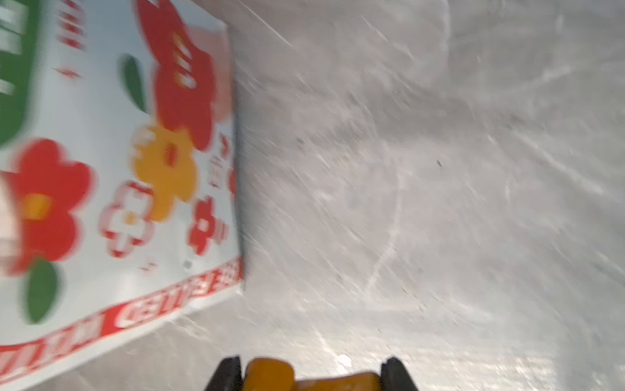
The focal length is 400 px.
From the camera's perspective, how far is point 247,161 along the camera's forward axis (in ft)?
1.063

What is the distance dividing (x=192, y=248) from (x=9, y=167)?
0.386ft

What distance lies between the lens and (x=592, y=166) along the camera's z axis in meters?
0.242

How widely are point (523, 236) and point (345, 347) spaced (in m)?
0.146

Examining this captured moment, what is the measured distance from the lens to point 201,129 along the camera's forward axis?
254 mm

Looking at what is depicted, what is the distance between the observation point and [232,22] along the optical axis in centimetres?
31.6

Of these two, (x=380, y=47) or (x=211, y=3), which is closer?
(x=380, y=47)

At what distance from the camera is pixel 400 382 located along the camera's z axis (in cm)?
8.6

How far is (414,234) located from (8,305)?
22.5 centimetres

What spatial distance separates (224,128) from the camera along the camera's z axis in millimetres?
284

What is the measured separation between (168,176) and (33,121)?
79 mm

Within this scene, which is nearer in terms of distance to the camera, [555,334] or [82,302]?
[82,302]

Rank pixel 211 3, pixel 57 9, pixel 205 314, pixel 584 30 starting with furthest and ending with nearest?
1. pixel 205 314
2. pixel 211 3
3. pixel 584 30
4. pixel 57 9

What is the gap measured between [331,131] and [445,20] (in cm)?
10.6

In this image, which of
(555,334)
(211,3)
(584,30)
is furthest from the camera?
(211,3)

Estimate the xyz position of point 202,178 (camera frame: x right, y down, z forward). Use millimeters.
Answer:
(-70, -11, 255)

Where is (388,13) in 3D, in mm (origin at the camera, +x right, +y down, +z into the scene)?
(54, -121, 273)

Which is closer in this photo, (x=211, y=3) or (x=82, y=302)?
(x=82, y=302)

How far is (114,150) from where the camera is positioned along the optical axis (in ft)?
0.617

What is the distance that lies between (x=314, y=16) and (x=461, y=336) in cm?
23.6

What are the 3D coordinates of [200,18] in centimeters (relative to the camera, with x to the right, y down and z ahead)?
(-7.8, -11.6, 26.8)

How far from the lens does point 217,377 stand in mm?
90

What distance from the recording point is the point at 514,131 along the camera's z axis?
254mm
